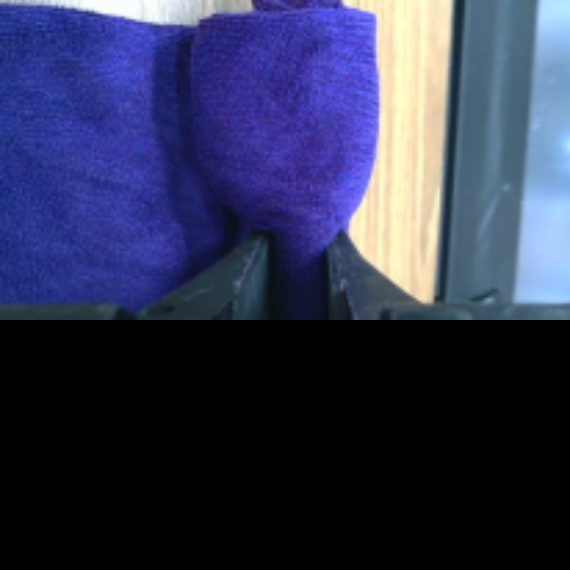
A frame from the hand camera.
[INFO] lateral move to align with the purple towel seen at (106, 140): left: 5.4 cm
